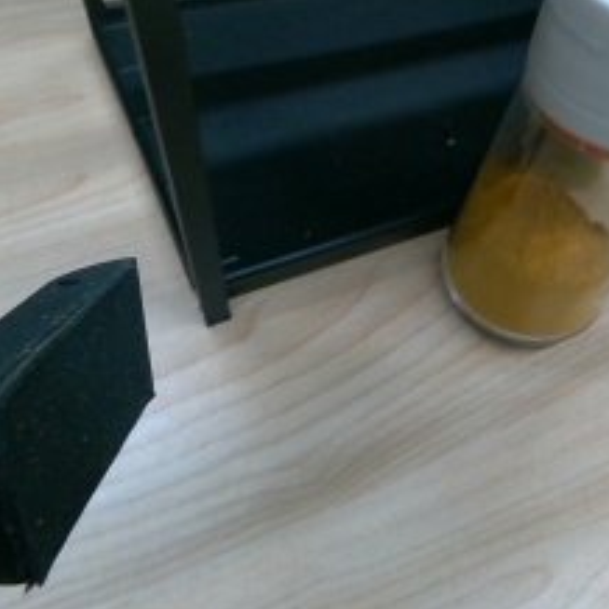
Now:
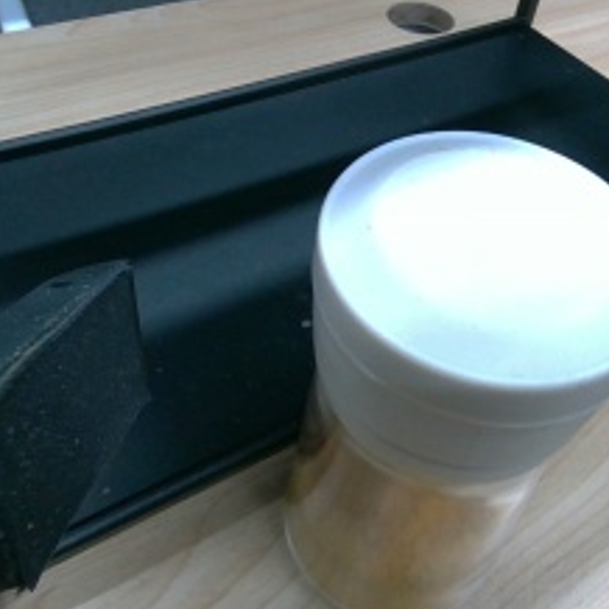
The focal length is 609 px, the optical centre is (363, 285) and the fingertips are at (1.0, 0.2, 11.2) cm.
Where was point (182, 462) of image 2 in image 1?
[361, 221]
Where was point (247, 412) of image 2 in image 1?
[410, 195]
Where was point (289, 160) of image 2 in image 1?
[427, 24]
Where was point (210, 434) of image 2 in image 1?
[383, 207]
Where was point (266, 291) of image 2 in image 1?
[416, 118]
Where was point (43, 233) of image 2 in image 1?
[233, 61]
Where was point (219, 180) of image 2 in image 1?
[371, 34]
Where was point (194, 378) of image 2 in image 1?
[365, 170]
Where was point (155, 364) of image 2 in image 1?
[334, 158]
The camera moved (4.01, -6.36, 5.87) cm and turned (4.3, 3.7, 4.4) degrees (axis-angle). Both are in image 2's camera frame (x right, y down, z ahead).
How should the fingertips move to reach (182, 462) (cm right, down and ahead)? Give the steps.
Match in image 1: (361, 221)
Lens distortion: small
Without the rotation = (361, 221) rotated by (-4.3, -3.7, -4.4) degrees = (319, 269)
Parallax in y = 269 - 462 = -193 px
Pixels from centre = 269 - 285 = -16 px
Depth = (focal length × move down - pixels from centre × move ahead) / parallax = (609 × (-6.36) - (-16) × 5.87) / (-193) = (-3873.24 - (-93.92)) / (-193) = -3779.32 / (-193) = 19.6 cm
Right of the camera = (x - centre x) × depth / focal length = (182 - 363) × 19.6 / 609 = -5.8 cm
Down from the camera = (y - centre y) × depth / focal length = (462 - 285) × 19.6 / 609 = 5.7 cm
From the fingertips = (right, down, depth) - fingertips = (-5.8, 5.7, 19.6) - (1.0, 0.2, 11.2) = (-6.8, 5.5, 8.4) cm
Between the fingers? no
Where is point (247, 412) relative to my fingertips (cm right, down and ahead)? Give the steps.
Match in image 1: (410, 195)
Lens distortion: small
Without the rotation = (410, 195) rotated by (-4.3, -3.7, -4.4) degrees = (365, 240)
Parallax in y = 240 - 412 = -172 px
Pixels from centre = 240 - 285 = -45 px
Depth = (focal length × move down - pixels from centre × move ahead) / parallax = (609 × (-6.36) - (-45) × 5.87) / (-172) = (-3873.24 - (-264.15)) / (-172) = -3609.09 / (-172) = 21.0 cm
Right of the camera = (x - centre x) × depth / focal length = (247 - 363) × 21.0 / 609 = -4.0 cm
Down from the camera = (y - centre y) × depth / focal length = (412 - 285) × 21.0 / 609 = 4.4 cm
From the fingertips = (right, down, depth) - fingertips = (-4.0, 4.4, 21.0) - (1.0, 0.2, 11.2) = (-5.0, 4.2, 9.8) cm
Between the fingers? no
